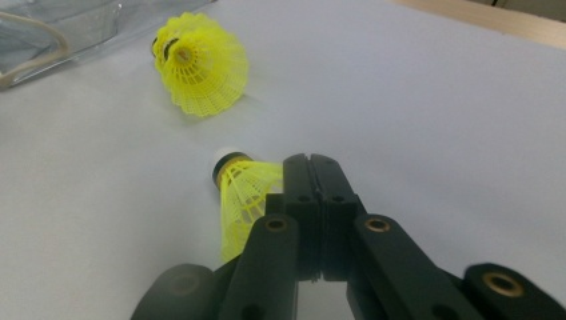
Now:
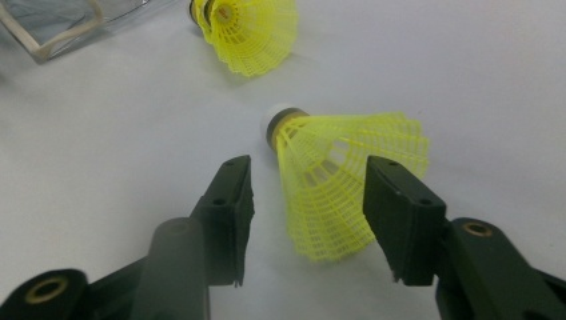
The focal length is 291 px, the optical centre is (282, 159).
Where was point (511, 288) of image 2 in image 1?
on the gripper
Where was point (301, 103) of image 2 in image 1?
[246, 145]
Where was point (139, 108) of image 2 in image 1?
[97, 143]
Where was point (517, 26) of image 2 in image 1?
[438, 79]
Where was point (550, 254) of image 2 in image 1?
hidden
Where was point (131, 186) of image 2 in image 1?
[83, 220]
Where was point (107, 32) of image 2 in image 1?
[72, 62]
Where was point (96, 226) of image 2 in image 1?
[46, 260]
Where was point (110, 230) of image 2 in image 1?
[59, 264]
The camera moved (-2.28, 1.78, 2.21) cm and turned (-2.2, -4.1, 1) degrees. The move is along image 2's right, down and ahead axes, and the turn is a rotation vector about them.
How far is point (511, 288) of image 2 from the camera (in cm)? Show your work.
Match in image 1: it moves with the camera, so can't triangulate
Estimated depth ≈ 5.0 cm
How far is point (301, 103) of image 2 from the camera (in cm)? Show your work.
Match in image 1: (246, 145)
Lens distortion: small
Without the rotation = (246, 145) rotated by (2.2, 4.1, -1) degrees = (267, 134)
Disparity in x = 267 - 301 = -34 px
Pixels from centre = 267 - 282 = -15 px
Depth = (focal length * move right - pixels from centre * move ahead) / disparity = (291 * (-2.28) - (-15) * 2.21) / (-34) = (-663.48 - (-33.15)) / (-34) = -630.33 / (-34) = 18.5 cm
